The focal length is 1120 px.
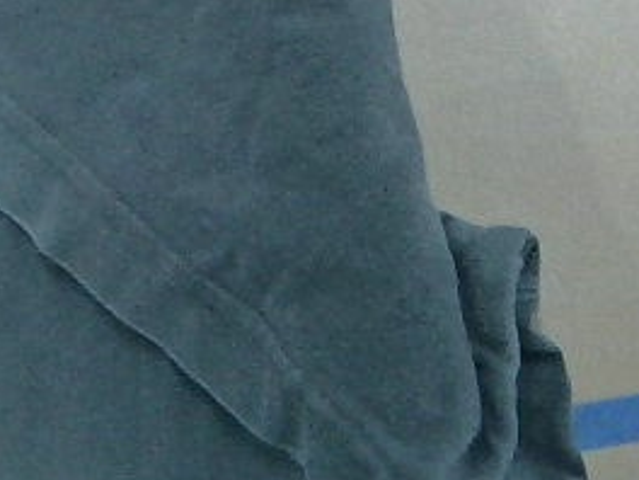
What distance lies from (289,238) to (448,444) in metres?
0.056

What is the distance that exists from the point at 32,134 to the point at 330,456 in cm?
11.5

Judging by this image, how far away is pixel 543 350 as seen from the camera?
0.246m

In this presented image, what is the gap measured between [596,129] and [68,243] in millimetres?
129

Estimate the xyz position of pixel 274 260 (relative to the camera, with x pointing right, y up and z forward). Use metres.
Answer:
(-0.010, -0.005, 0.253)

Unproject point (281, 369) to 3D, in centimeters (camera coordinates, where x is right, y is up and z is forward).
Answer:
(-0.9, -2.9, 25.2)

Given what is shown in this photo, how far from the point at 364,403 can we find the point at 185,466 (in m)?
0.055

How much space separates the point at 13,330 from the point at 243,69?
0.092 meters

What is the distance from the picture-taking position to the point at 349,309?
243mm

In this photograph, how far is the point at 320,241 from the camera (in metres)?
0.247

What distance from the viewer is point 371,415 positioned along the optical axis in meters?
0.239

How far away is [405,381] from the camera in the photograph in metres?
0.236

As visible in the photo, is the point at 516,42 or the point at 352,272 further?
the point at 516,42

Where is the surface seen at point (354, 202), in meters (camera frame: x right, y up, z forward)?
(0.007, 0.008, 0.245)

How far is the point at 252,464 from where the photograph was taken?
10.42 inches

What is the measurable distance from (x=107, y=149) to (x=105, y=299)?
38 millimetres

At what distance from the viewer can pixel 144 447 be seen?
0.272m

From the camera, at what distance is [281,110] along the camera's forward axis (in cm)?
25.5

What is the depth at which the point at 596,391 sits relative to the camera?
0.254 m
